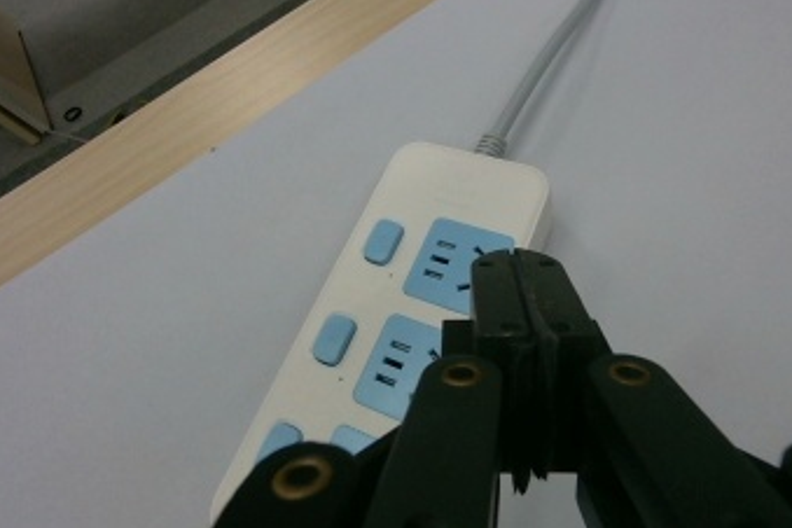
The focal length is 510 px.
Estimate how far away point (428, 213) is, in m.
0.205
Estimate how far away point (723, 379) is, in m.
0.189
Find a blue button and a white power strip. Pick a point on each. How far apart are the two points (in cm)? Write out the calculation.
Blue button: pixel (335, 332), depth ~ 18.8 cm
White power strip: pixel (459, 204), depth ~ 20.4 cm
Difference across the image ~ 6.7 cm
Depth difference = 20.4 - 18.8 = 1.6 cm
Distance = sqrt(difference across the image**2 + depth difference**2) = sqrt(6.7**2 + 1.6**2) = 6.9 cm
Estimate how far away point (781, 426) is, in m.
0.179
